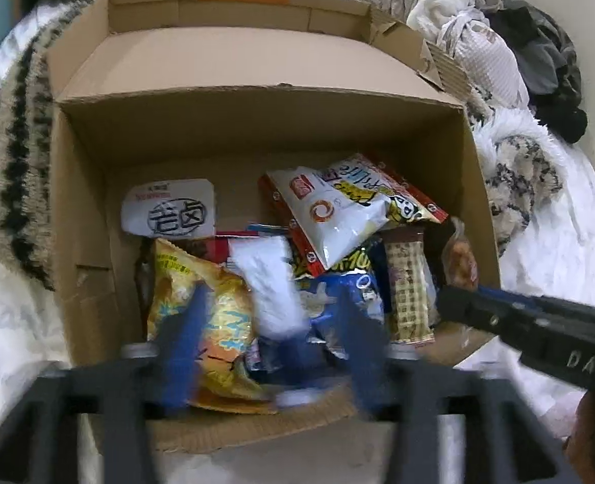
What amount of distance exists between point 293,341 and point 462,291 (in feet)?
0.333

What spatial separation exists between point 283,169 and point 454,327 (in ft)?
0.644

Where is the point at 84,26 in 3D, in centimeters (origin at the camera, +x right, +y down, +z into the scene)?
(-14.6, -14.7, 14.1)

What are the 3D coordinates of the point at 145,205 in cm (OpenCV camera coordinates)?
(-11.0, -2.5, 20.7)

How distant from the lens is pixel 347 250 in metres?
0.190

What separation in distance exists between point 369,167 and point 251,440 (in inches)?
8.08

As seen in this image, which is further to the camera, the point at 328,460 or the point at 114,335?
the point at 328,460

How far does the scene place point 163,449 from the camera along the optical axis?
0.118 metres

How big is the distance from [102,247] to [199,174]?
0.304 feet

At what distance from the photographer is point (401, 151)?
0.285m

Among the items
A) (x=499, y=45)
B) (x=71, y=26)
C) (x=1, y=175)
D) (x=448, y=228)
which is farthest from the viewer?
(x=499, y=45)

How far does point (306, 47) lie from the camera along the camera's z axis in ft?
0.714

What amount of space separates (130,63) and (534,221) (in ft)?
1.687

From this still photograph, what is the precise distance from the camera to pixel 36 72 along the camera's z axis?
6.48 inches

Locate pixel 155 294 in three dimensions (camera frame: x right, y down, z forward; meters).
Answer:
(-0.081, 0.032, 0.167)

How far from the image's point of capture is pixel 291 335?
7.25 inches

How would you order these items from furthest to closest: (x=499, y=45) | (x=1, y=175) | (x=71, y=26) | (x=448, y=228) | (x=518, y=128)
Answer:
(x=499, y=45), (x=518, y=128), (x=448, y=228), (x=1, y=175), (x=71, y=26)

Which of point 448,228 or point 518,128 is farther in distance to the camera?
point 518,128

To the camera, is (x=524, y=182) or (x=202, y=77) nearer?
(x=202, y=77)

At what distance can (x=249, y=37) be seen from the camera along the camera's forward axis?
217 millimetres

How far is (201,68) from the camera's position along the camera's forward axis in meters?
0.151

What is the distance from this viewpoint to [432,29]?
0.436 meters

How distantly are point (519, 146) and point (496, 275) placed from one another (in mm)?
211
